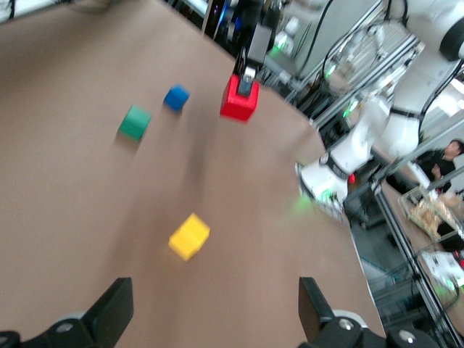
Q: On the horizontal interval spanning the centers of the red block near (237, 106) and the green cube near (134, 125), which end, right or left, is the green cube near (134, 125) at? Format: JSON
A: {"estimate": "left"}
Q: If you cropped rows off the top of the photo one at a time, which of the green cube near (134, 125) or the yellow cube near (189, 238) would disappear first? Format: JSON
A: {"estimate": "the green cube"}
Q: Which direction, left or right from the camera's perspective, does the green cube near (134, 125) travel if someone pushes it directly toward the red block near (237, 106)? Format: JSON
A: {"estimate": "right"}
